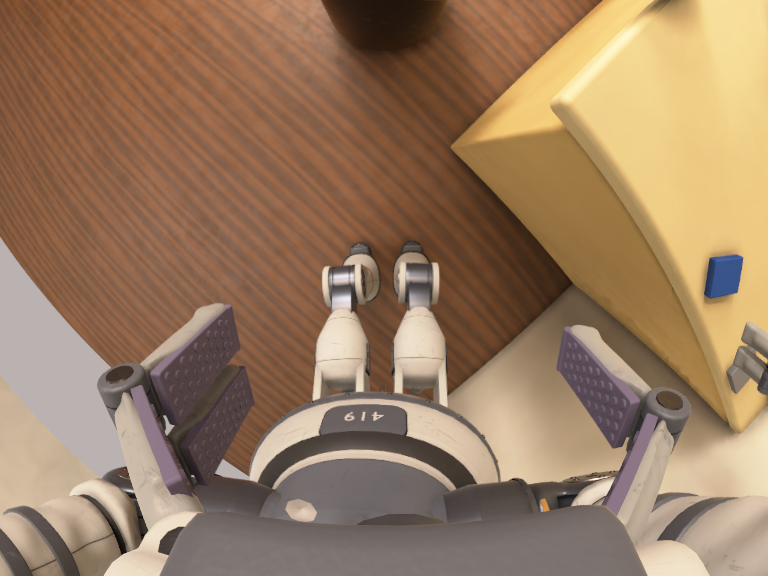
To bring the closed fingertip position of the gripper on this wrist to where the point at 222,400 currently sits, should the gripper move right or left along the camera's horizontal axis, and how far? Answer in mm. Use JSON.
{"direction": "left", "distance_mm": 62}

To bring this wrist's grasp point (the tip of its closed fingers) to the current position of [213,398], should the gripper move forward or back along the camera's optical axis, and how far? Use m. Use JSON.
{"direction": "back", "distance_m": 0.018}

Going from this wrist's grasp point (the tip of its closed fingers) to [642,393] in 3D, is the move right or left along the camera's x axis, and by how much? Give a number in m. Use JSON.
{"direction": "right", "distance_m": 0.067}

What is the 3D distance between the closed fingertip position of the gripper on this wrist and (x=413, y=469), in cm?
23.4

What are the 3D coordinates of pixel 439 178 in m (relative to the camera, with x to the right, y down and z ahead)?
(0.176, -0.347, 1.120)

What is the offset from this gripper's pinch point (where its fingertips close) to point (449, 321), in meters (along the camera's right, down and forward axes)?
(0.226, 0.095, 1.157)

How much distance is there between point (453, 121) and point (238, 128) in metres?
0.701

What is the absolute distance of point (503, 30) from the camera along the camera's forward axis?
36.89 inches

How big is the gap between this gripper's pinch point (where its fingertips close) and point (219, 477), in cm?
27.4

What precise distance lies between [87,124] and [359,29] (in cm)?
117.4

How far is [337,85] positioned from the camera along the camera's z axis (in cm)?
102.5

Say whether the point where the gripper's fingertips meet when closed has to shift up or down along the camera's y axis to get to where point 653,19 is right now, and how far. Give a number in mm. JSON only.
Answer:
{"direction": "up", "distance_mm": 296}

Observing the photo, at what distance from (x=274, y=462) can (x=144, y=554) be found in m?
0.359

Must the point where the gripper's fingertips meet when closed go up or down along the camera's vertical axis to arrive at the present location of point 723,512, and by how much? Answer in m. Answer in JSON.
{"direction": "down", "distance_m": 0.069}

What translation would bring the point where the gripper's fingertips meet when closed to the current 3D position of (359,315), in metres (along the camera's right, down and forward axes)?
(-0.093, 0.072, 1.160)

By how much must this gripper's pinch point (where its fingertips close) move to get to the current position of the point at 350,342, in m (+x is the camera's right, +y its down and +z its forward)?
(-0.069, 0.078, 0.552)

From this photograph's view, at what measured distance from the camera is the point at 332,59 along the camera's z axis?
3.265 ft

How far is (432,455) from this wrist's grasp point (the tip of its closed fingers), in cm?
25.3

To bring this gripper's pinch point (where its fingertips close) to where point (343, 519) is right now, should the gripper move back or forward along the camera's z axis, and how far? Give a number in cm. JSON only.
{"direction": "forward", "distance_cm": 9.7}

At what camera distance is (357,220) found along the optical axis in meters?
1.175
